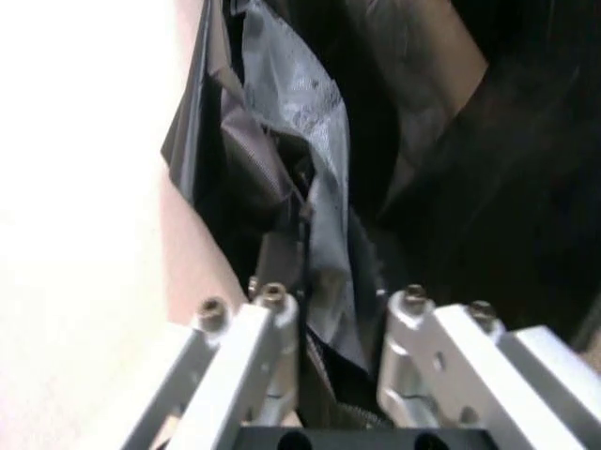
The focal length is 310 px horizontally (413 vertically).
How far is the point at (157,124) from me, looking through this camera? Approximately 255 mm.
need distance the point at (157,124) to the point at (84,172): Approximately 61 mm.
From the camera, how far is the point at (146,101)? Approximately 252 mm.
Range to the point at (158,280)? Approximately 247 mm.
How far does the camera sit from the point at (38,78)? Approximately 221 mm.
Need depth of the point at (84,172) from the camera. Approximately 230 mm.
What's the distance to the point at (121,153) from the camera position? Approximately 242 mm.
